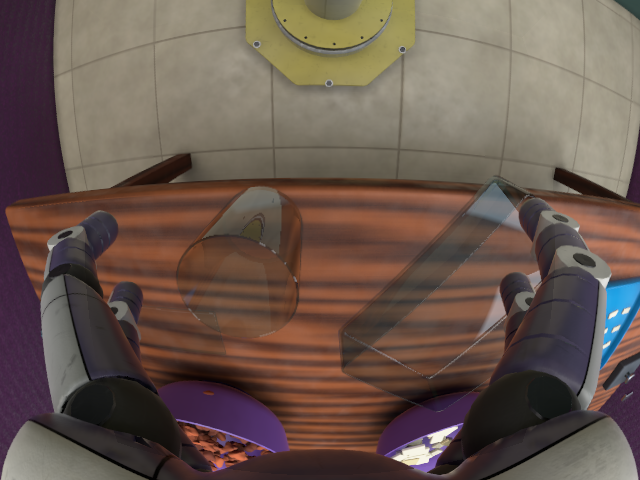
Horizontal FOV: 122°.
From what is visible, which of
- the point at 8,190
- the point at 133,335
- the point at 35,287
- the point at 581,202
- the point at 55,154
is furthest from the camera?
the point at 55,154

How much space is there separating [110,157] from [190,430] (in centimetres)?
112.6

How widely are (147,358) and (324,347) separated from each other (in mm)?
327

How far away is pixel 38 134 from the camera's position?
0.81 m

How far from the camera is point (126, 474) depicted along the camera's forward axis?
3.1 cm

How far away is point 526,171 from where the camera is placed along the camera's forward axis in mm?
1044

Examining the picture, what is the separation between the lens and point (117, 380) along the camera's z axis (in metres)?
0.05

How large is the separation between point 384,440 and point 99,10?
166.3 cm

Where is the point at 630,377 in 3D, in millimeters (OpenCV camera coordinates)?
(990, 438, 507)

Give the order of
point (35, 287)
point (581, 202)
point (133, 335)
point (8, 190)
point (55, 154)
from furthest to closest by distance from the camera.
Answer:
point (55, 154)
point (8, 190)
point (35, 287)
point (581, 202)
point (133, 335)

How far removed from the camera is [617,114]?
2.877 ft

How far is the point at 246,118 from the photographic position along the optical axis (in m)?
0.97

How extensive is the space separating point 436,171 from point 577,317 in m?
1.10

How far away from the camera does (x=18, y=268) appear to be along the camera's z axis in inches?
29.60

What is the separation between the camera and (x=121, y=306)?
16.5 cm

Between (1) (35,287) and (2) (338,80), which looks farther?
(2) (338,80)

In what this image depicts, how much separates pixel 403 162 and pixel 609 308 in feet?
2.71

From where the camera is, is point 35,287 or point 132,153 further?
point 132,153

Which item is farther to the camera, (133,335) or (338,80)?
(338,80)

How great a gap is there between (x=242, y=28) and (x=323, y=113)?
426 mm

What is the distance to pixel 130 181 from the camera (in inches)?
26.51

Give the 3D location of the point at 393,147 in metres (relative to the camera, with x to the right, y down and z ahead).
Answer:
(0.264, -0.333, 1.022)

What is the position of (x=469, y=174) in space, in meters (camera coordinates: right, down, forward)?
(0.588, -0.258, 1.060)
